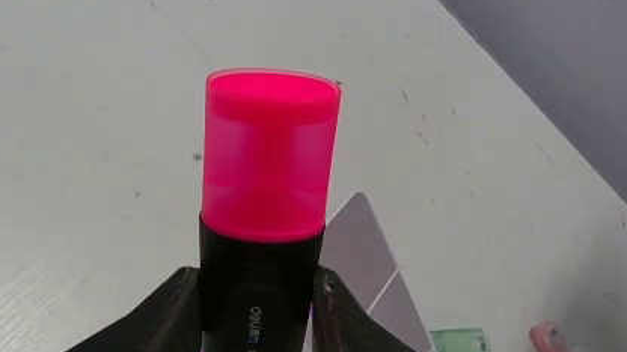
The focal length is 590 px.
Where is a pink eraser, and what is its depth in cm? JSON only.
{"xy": [270, 119], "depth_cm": 11.4}
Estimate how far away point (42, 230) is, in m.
0.349
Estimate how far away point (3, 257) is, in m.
0.333
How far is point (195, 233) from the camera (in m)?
0.396
